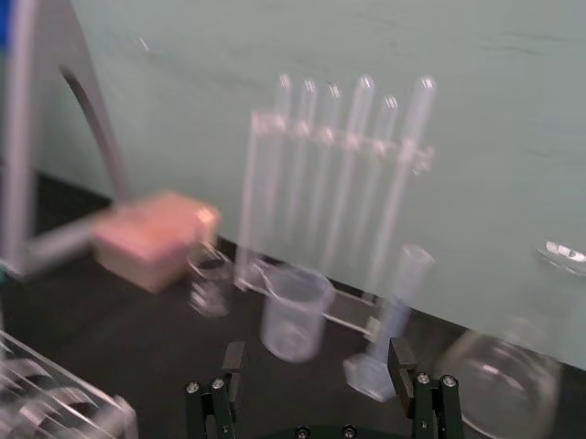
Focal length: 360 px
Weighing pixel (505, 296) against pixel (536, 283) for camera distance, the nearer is pixel (536, 283).
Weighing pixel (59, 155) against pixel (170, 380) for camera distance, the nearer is pixel (170, 380).
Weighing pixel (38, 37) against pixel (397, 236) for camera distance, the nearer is pixel (38, 37).
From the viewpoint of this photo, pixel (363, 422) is 27.8 cm away.
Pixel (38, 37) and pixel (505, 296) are 72.3 cm apart.
